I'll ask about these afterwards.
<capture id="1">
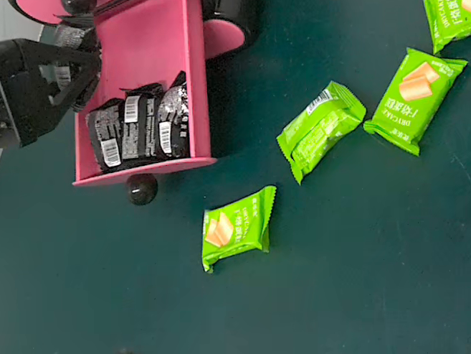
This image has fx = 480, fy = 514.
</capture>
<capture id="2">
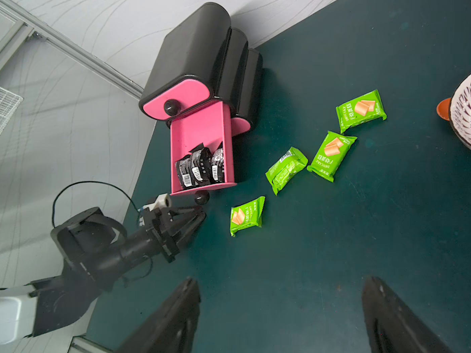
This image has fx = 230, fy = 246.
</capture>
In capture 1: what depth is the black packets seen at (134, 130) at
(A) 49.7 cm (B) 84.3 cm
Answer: A
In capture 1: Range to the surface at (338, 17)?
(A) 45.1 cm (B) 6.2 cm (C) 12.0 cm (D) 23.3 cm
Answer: A
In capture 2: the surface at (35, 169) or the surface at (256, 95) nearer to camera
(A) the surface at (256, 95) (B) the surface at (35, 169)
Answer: A
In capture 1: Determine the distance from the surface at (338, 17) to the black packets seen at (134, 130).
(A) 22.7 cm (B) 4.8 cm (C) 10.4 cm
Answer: A
